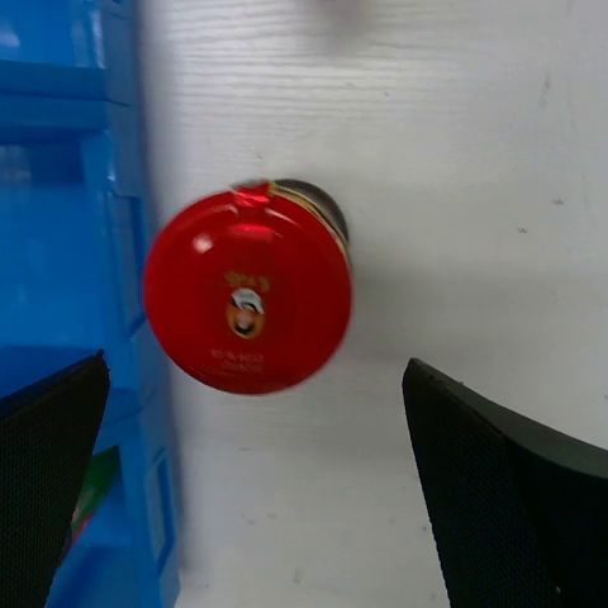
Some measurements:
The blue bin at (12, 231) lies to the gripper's left.
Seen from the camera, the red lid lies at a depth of 6 in.
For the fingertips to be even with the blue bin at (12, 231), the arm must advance 6 in.
